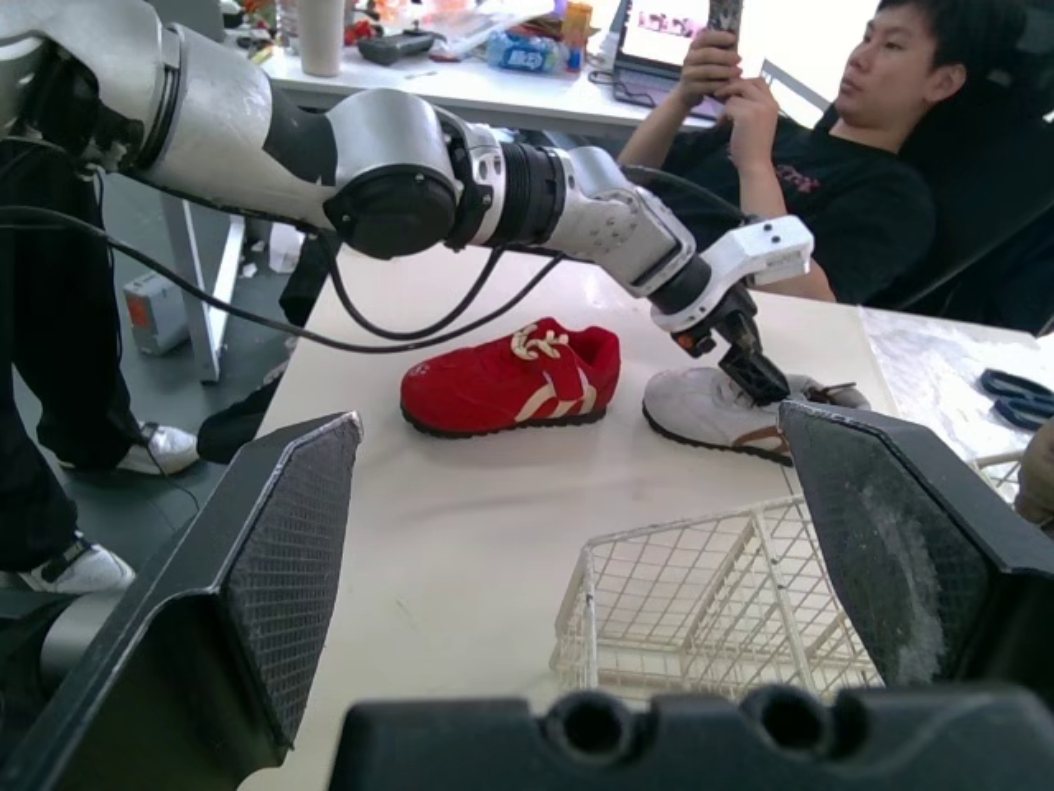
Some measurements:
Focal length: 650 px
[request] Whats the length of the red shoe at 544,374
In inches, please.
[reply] Roughly 6.1 in.
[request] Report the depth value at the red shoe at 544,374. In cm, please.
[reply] Roughly 44.9 cm.
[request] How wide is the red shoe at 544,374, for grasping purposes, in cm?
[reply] Roughly 6.8 cm.
